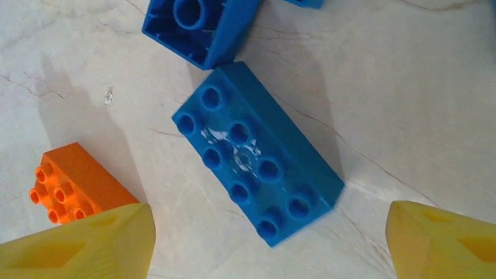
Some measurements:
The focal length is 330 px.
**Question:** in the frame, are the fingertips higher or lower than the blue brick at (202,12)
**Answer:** In the frame, the fingertips appear lower than the blue brick at (202,12).

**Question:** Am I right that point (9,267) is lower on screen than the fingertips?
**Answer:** Yes.

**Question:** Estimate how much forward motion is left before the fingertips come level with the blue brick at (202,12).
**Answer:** The along-axis distance from the fingertips to the blue brick at (202,12) works out to 4.6 centimetres.

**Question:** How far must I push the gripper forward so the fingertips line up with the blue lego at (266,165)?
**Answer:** Along where the gripper points, the separation between its tips and the blue lego at (266,165) is 2.6 centimetres.

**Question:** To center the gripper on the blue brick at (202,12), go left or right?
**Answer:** With the gripper as reference, the blue brick at (202,12) sits to the left.

